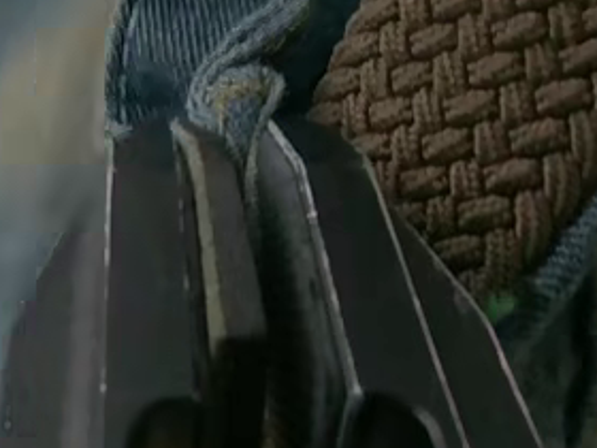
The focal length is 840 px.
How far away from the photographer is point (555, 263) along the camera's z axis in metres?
0.09

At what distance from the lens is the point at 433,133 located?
0.09 metres

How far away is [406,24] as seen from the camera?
0.284 ft

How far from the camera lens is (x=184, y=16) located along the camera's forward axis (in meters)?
0.12

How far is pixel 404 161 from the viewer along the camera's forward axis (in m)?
0.09

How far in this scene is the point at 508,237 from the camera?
0.275 feet

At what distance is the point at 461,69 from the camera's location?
8.4 cm

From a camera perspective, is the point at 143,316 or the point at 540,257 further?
the point at 540,257

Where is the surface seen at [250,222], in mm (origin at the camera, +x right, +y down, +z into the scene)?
(-5, 0, 80)

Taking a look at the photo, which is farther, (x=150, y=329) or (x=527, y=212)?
(x=527, y=212)

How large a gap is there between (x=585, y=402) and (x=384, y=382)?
47 millimetres

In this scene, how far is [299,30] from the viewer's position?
0.10 m

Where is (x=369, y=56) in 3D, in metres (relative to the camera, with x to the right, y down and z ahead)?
(0.007, -0.018, 0.089)

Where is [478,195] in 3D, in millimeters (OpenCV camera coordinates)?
(17, -3, 84)

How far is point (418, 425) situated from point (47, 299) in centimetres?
2.9

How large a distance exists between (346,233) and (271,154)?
17 mm

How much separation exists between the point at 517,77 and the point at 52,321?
5.0 cm

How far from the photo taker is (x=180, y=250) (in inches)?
2.55

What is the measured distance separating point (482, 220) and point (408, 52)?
0.060ft
